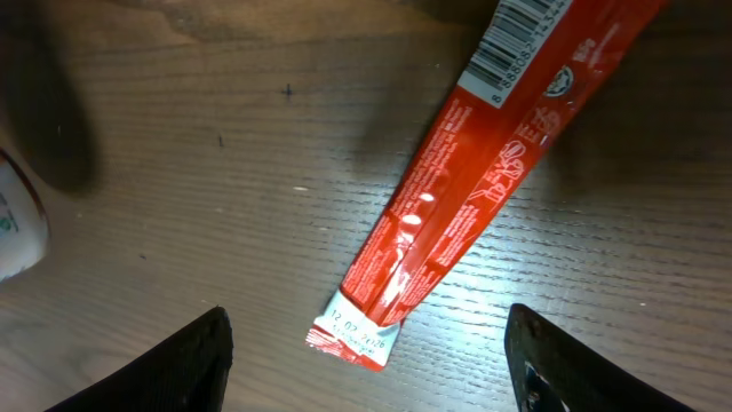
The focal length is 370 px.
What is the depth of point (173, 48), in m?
0.139
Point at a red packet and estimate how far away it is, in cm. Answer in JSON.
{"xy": [555, 41], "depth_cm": 8.8}
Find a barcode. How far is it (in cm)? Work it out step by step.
Pixel: (527, 18)
Opposite edges: (490, 25), (535, 55)
Span in pixels = sqrt((535 - 490)^2 + (55 - 25)^2) = 54 px
Real span: about 1.4 cm
Distance = focal length * real span / span in pixels = 370 * 1.4 / 54 = 9.6 cm
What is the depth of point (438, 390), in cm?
15.4
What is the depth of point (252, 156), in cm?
14.4
